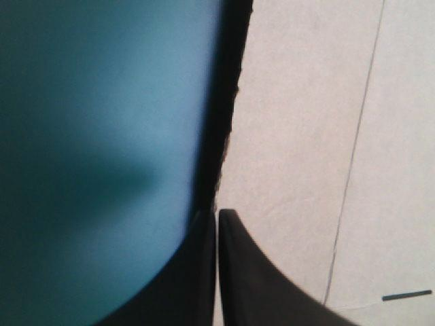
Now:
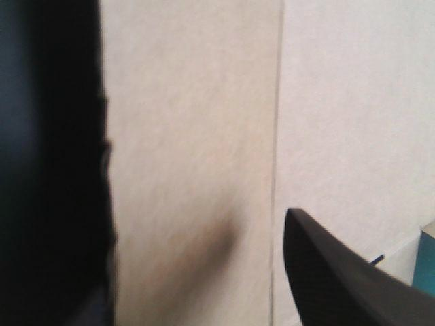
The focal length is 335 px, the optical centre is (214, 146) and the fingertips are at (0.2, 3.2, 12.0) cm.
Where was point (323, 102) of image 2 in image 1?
[395, 133]
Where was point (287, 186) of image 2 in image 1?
[357, 188]
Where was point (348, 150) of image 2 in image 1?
[411, 180]
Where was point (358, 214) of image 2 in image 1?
[413, 240]
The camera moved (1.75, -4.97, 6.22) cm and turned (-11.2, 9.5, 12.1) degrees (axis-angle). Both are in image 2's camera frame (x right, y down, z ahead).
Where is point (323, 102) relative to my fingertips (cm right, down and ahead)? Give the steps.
In image 1: (395, 133)
Lens distortion: small
Corrected for the turn = (395, 133) rotated by (11.2, -9.5, -12.1) degrees = (321, 39)
Disparity in y = 39 − 102 = -63 px
Pixels from centre = 39 − 146 = -107 px
Depth = (focal length × move down − pixels from centre × move ahead) ÷ disparity = (335 × (-4.97) − (-107) × 6.22) ÷ (-63) = (-1664.95 − (-665.54)) ÷ (-63) = -999.41 ÷ (-63) = 15.9 cm
Right of the camera = (x − centre x) × depth ÷ focal length = (323 − 214) × 15.9 ÷ 335 = 5.2 cm
Down from the camera = (y − centre y) × depth ÷ focal length = (102 − 146) × 15.9 ÷ 335 = -2.1 cm
Offset = (right, down, depth) − fingertips = (5.2, -2.1, 15.9) − (0.2, 3.2, 12.0) = (5.0, -5.3, 3.9) cm
Is that point where the fingertips would close? no
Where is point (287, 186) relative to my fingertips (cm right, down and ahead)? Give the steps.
In image 1: (357, 188)
Lens distortion: small
Corrected for the turn = (357, 188) rotated by (11.2, -9.5, -12.1) degrees = (294, 98)
Disparity in y = 98 − 186 = -88 px
Pixels from centre = 98 − 146 = -48 px
Depth = (focal length × move down − pixels from centre × move ahead) ÷ disparity = (335 × (-4.97) − (-48) × 6.22) ÷ (-88) = (-1664.95 − (-298.56)) ÷ (-88) = -1366.39 ÷ (-88) = 15.5 cm
Right of the camera = (x − centre x) × depth ÷ focal length = (287 − 214) × 15.5 ÷ 335 = 3.4 cm
Down from the camera = (y − centre y) × depth ÷ focal length = (186 − 146) × 15.5 ÷ 335 = 1.9 cm
Offset = (right, down, depth) − fingertips = (3.4, 1.9, 15.5) − (0.2, 3.2, 12.0) = (3.2, -1.3, 3.5) cm
Is that point where the fingertips would close? no
